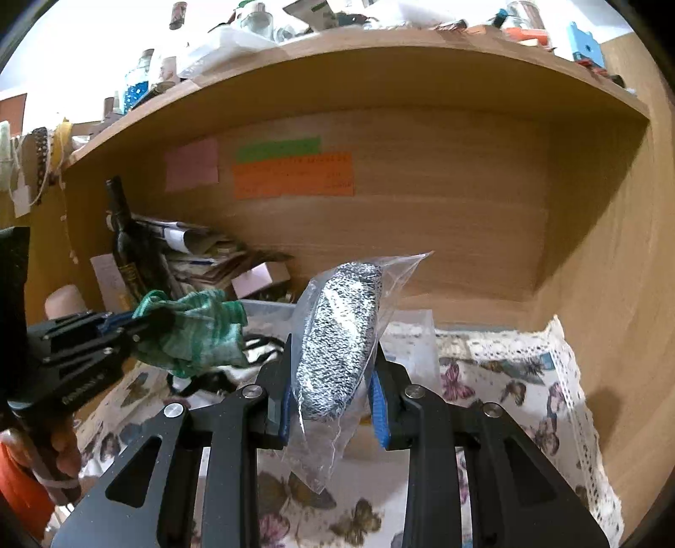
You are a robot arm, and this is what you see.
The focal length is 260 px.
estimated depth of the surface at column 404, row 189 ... 344 millimetres.
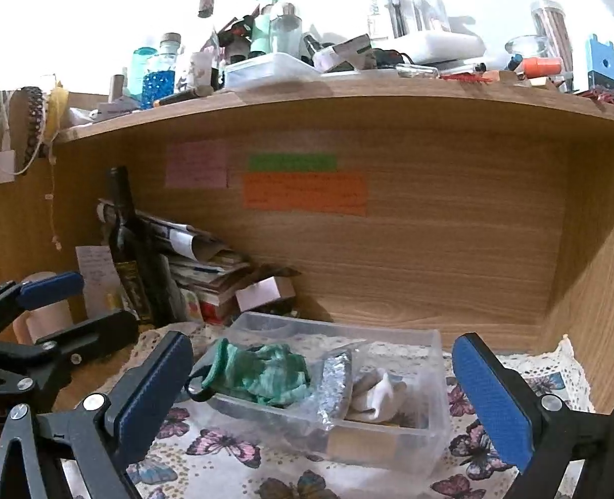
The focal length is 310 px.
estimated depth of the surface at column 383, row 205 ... 442 millimetres.
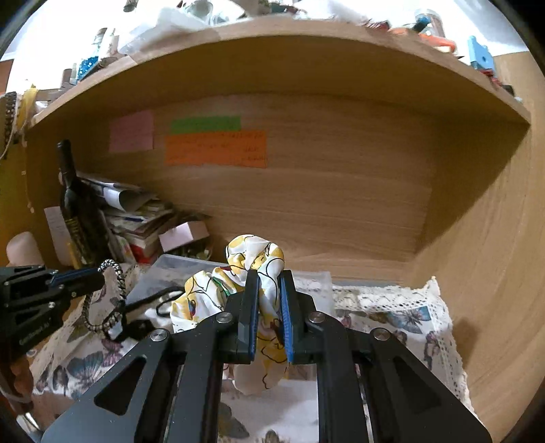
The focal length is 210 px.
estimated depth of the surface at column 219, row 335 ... 70 millimetres.
